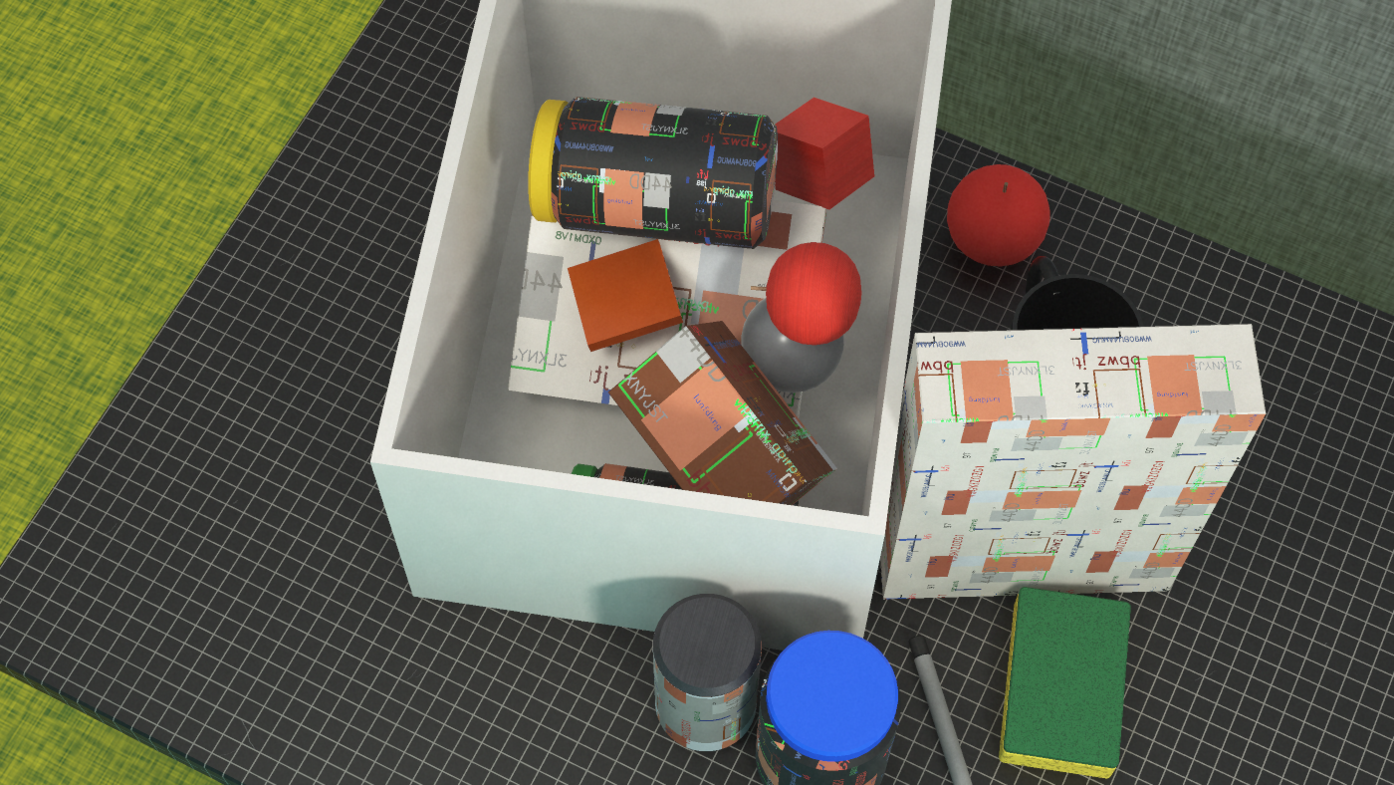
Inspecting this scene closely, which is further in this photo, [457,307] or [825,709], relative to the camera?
[457,307]

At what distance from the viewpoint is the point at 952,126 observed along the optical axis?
204.5 cm

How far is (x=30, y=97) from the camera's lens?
96.93 inches

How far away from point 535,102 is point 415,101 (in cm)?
9.2

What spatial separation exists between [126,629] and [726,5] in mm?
578

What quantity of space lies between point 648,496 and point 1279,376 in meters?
0.524

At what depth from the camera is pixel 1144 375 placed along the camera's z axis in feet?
4.070

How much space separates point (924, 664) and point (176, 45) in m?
1.400

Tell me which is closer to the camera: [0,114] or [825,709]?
[825,709]

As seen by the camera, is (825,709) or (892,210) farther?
(892,210)

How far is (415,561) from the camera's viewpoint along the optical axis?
55.83 inches

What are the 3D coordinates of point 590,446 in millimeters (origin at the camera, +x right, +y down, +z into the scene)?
(-73, 37, 1524)

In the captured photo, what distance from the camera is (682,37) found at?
153.1cm

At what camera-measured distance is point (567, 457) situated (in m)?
1.520

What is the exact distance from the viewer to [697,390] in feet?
4.425

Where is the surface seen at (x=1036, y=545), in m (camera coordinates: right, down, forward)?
(0.215, 0.097, 1.399)

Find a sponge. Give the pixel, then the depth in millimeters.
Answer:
[1065, 682], 1423 millimeters

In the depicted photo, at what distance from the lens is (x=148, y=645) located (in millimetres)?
1464
